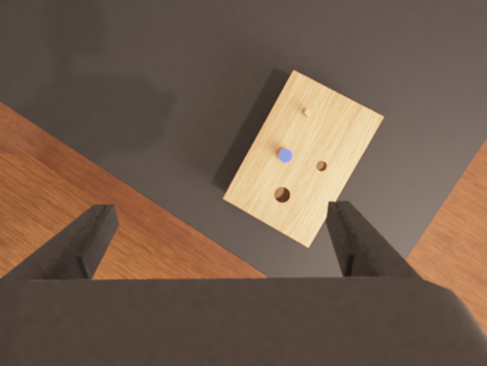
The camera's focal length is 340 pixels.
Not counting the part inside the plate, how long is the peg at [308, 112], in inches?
0.4 inches
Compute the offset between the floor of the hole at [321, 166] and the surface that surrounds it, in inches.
0.4 inches
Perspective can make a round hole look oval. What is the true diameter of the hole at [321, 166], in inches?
0.5 inches
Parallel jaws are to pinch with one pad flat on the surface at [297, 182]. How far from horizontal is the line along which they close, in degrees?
90 deg
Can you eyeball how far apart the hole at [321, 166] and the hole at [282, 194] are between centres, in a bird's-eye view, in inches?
2.3 inches
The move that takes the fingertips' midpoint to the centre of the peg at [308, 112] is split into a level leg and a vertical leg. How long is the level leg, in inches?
4.1 inches
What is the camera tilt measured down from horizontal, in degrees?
83 deg
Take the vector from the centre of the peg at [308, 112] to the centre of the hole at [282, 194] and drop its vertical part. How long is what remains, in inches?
4.0 inches
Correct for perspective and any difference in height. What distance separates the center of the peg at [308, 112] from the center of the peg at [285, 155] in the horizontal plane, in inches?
2.2 inches
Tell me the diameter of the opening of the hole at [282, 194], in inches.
0.8 inches
